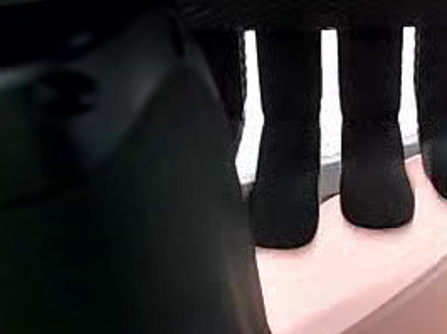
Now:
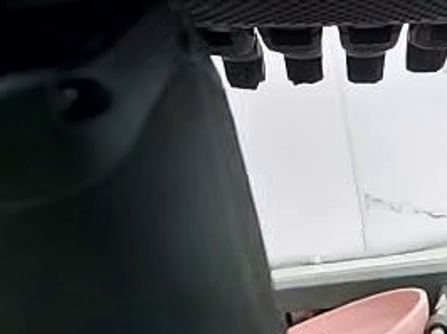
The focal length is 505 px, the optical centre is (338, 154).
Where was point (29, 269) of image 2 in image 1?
on the gripper
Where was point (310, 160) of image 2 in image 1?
hidden
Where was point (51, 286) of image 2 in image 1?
on the gripper
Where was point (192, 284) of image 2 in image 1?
on the gripper
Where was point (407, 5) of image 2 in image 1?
on the gripper
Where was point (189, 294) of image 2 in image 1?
on the gripper
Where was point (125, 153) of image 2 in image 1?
on the gripper
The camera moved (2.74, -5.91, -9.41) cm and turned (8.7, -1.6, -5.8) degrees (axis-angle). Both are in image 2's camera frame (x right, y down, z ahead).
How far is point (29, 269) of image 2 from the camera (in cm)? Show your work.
In image 1: it moves with the camera, so can't triangulate
Depth: about 5.3 cm
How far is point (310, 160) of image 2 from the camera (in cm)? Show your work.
In image 1: hidden, so can't triangulate
Depth: about 51.8 cm
